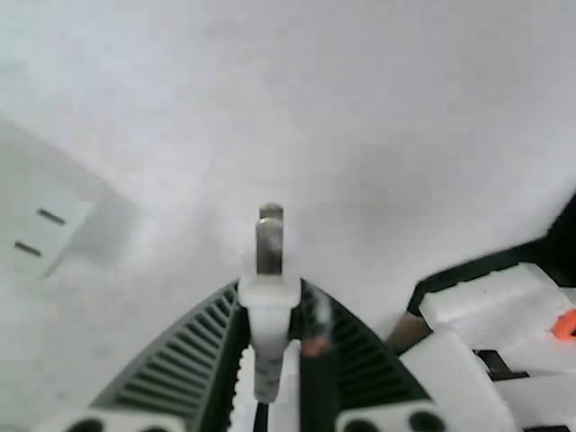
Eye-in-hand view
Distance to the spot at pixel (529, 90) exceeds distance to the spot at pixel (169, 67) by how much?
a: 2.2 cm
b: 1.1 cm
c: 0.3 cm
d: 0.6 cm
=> a
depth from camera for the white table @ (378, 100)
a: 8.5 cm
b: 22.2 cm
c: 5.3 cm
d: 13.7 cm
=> d
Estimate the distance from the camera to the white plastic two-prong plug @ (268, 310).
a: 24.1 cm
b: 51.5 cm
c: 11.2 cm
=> c
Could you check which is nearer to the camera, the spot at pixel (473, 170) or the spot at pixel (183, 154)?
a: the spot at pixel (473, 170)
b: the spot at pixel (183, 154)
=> b
